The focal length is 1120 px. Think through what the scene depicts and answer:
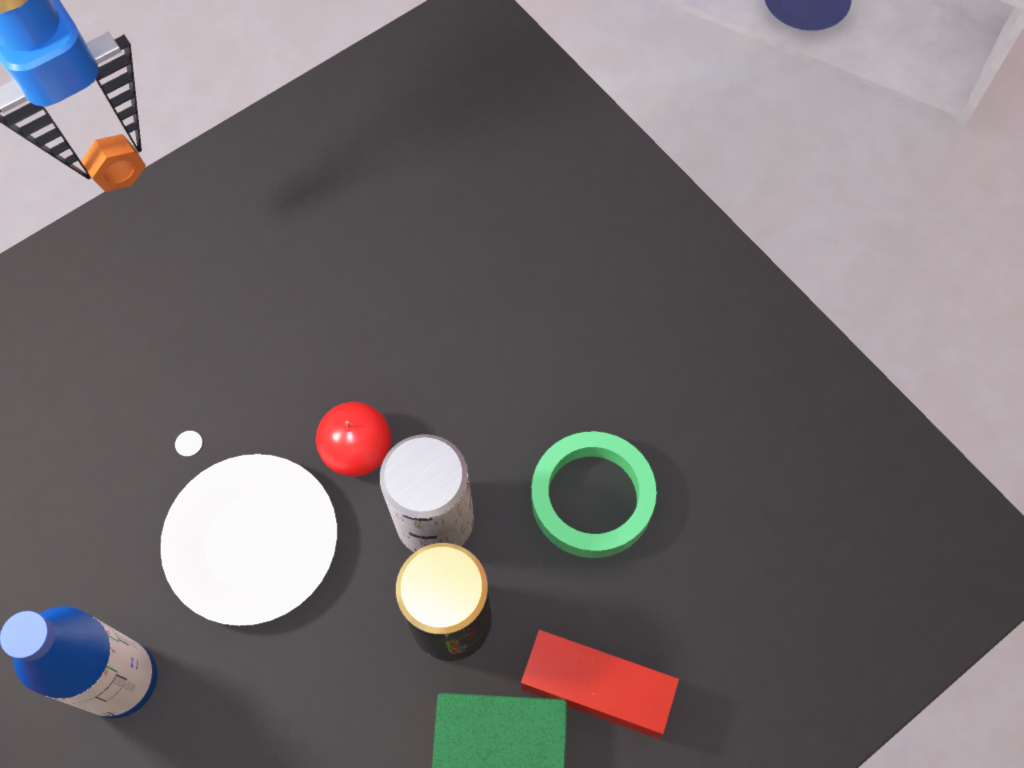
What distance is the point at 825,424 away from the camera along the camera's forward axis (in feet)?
3.21

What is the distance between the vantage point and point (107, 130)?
6.892ft

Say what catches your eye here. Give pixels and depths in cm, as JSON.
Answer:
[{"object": "coin", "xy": [188, 443], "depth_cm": 97.6}, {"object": "nut", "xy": [113, 162], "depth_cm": 87.2}]

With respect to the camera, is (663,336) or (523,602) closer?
(523,602)

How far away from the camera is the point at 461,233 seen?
3.475 ft

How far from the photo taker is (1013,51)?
2154mm

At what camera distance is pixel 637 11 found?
2201 mm

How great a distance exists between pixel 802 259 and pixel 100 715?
1.46 meters

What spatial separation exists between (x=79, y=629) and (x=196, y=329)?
1.098 feet

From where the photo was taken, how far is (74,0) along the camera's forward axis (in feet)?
7.30

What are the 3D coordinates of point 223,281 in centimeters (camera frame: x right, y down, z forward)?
(-26.8, -9.5, 104.1)

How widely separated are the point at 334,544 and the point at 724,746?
34.9cm

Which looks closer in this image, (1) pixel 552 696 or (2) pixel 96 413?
(1) pixel 552 696

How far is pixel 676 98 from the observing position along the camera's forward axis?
6.948 feet

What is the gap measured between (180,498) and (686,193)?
54.2cm

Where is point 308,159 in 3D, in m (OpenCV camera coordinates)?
(-0.199, -0.219, 1.094)

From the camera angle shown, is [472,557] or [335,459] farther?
[335,459]

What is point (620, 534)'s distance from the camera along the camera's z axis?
3.009 ft
